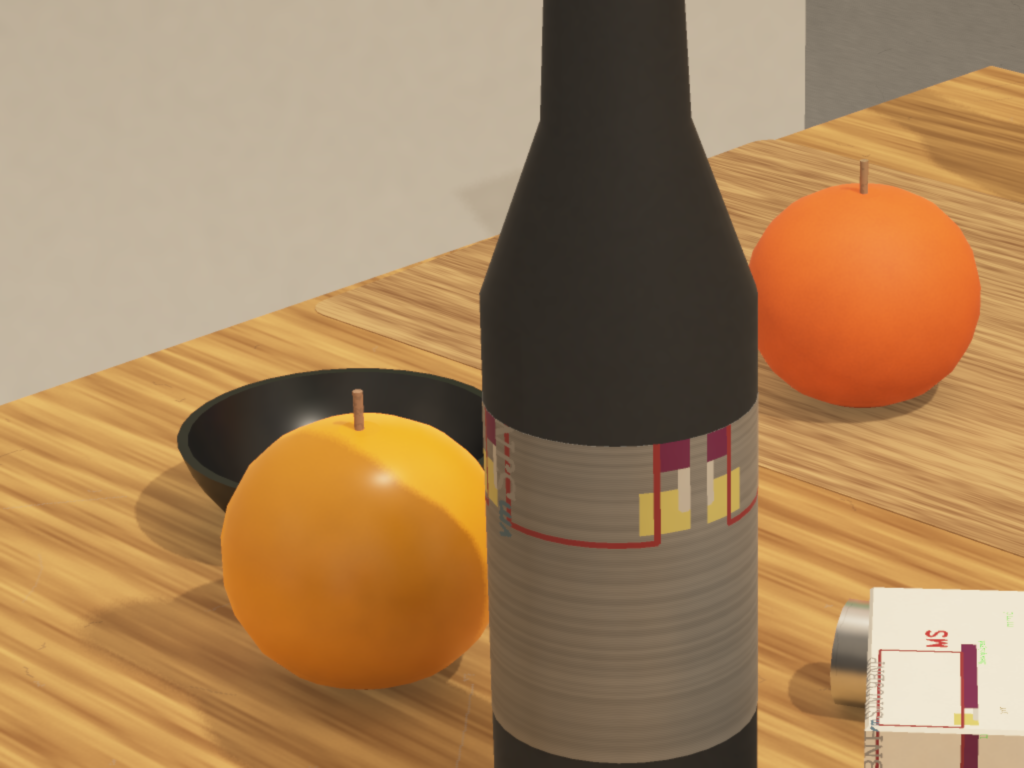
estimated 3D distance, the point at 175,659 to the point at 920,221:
26.6 centimeters
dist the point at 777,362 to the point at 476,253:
17.9 centimeters
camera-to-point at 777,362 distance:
100.4 centimeters
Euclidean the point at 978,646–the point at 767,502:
24.6 centimeters
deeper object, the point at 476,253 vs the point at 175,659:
the point at 476,253
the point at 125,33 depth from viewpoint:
426.3 centimeters
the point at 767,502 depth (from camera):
95.8 centimeters
